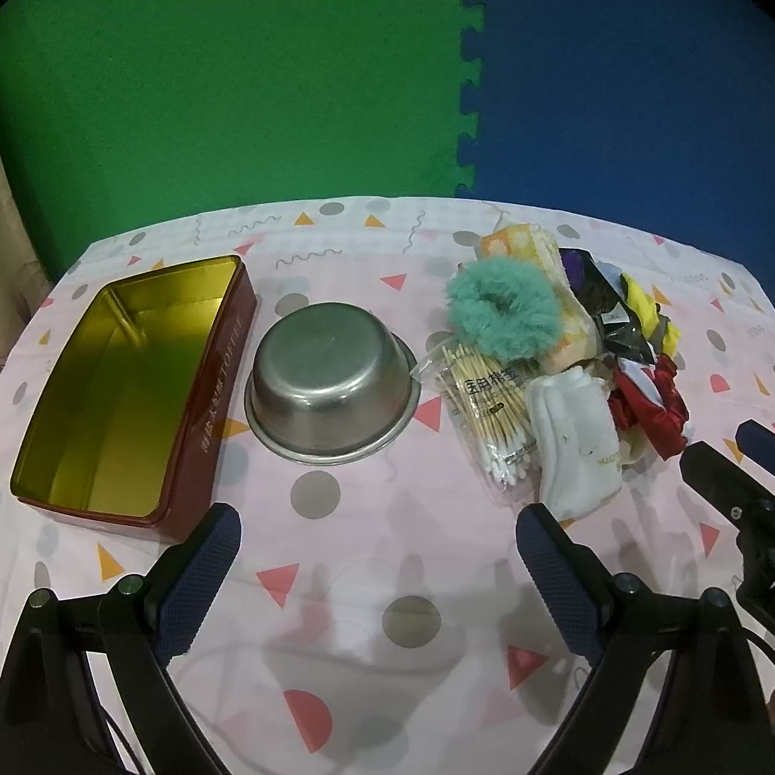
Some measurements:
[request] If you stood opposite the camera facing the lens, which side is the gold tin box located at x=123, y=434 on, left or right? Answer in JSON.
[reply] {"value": "right"}
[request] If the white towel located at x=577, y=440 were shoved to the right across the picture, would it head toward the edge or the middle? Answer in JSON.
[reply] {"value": "the edge"}
